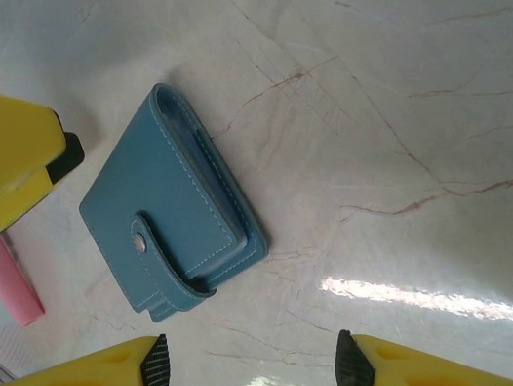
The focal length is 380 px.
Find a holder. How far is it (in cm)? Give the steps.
Pixel: (173, 229)
Edges: (120, 137), (214, 294)
Span in pixels = √((214 - 120)² + (294 - 137)²) = 183 px
Physical span ≈ 8.1 cm
Distance = focal length · physical span / span in pixels = 380 · 8.1 / 183 = 16.8 cm
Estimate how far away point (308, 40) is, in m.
0.117
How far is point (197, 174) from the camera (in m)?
0.144
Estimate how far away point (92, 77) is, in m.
0.199
